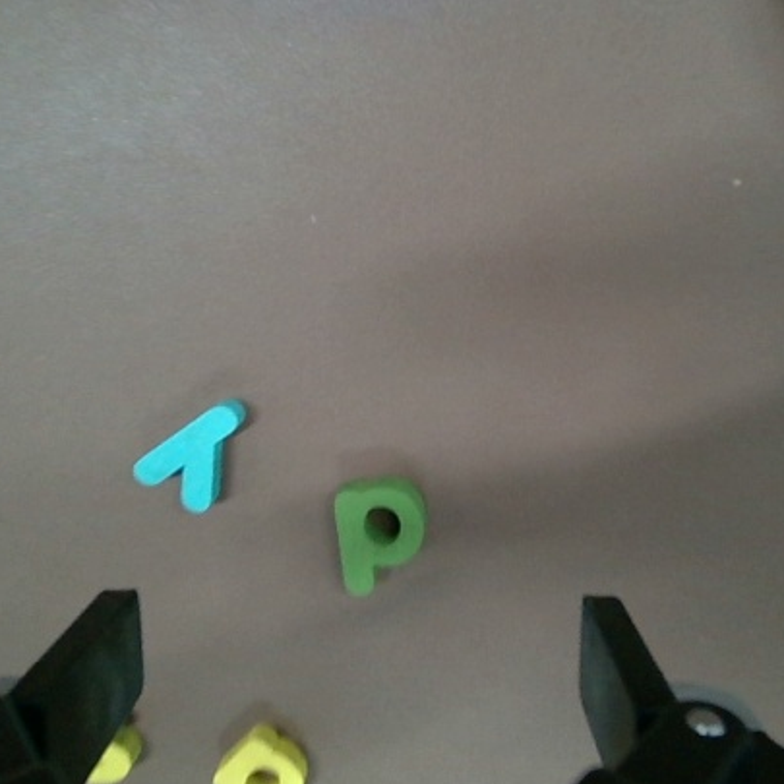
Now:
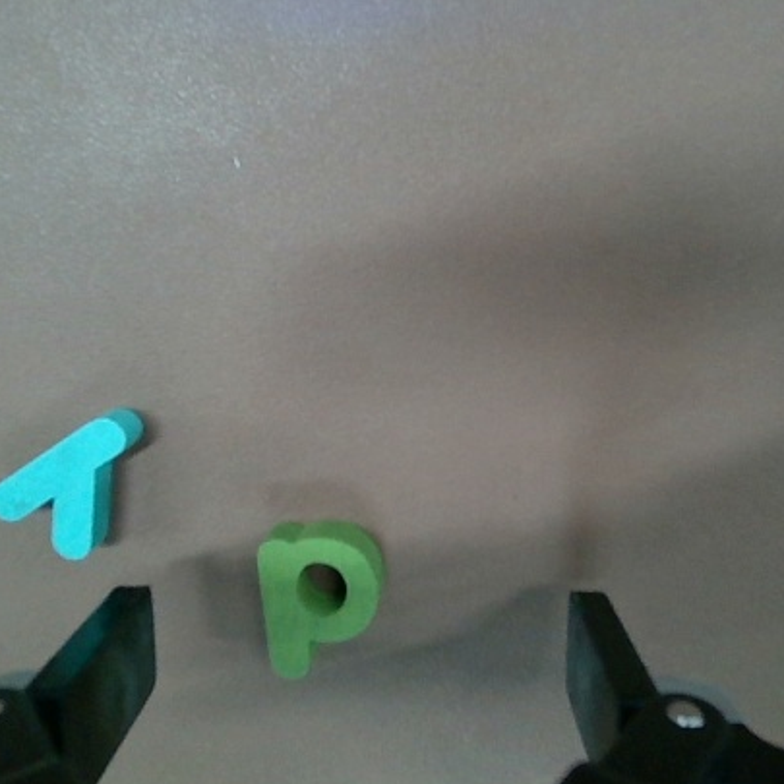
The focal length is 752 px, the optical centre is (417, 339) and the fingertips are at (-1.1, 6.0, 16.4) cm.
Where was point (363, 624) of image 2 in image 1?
[412, 552]
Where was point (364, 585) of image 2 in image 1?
[413, 522]
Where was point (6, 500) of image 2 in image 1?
[147, 470]
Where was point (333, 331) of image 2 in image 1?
[386, 336]
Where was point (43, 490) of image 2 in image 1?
[175, 461]
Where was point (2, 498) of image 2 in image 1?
[144, 468]
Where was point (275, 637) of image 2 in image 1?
[348, 564]
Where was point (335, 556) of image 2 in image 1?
[391, 501]
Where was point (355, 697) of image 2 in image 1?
[408, 608]
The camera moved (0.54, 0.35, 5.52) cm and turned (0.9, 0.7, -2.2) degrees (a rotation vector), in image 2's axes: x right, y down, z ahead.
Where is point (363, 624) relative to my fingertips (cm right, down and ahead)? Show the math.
Match in image 1: (412, 552)
Lens distortion: small
Corrected for the turn = (412, 552) rotated by (-0.9, -0.7, 2.2) degrees = (394, 564)
Parallax in y = 564 − 624 = -60 px
Pixels from centre = 564 − 339 = 225 px
Depth = (focal length × move down − pixels from centre × move ahead) ÷ parallax = (752 × 0.35 − 225 × 5.52) ÷ (-60) = (263.2 − 1242) ÷ (-60) = -978.8 ÷ (-60) = 16.3 cm
Right of the camera = (x − centre x) × depth ÷ focal length = (363 − 417) × 16.3 ÷ 752 = -1.2 cm
Down from the camera = (y − centre y) × depth ÷ focal length = (624 − 339) × 16.3 ÷ 752 = 6.2 cm
Offset = (right, down, depth) − fingertips = (-1.2, 6.2, 16.3) − (-1.1, 6.0, 16.4) = (-0.1, 0.2, -0.1) cm
If I closed now, would that point be between the fingertips? yes
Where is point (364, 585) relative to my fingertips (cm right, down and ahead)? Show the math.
Match in image 1: (413, 522)
Lens distortion: small
Corrected for the turn = (413, 522) rotated by (-0.9, -0.7, 2.2) degrees = (397, 534)
Parallax in y = 534 − 585 = -51 px
Pixels from centre = 534 − 339 = 195 px
Depth = (focal length × move down − pixels from centre × move ahead) ÷ parallax = (752 × 0.35 − 195 × 5.52) ÷ (-51) = (263.2 − 1076.4) ÷ (-51) = -813.2 ÷ (-51) = 15.9 cm
Right of the camera = (x − centre x) × depth ÷ focal length = (364 − 417) × 15.9 ÷ 752 = -1.1 cm
Down from the camera = (y − centre y) × depth ÷ focal length = (585 − 339) × 15.9 ÷ 752 = 5.2 cm
Offset = (right, down, depth) − fingertips = (-1.1, 5.2, 15.9) − (-1.1, 6.0, 16.4) = (0.0, -0.8, -0.5) cm
If I closed now, would that point be between the fingertips? yes
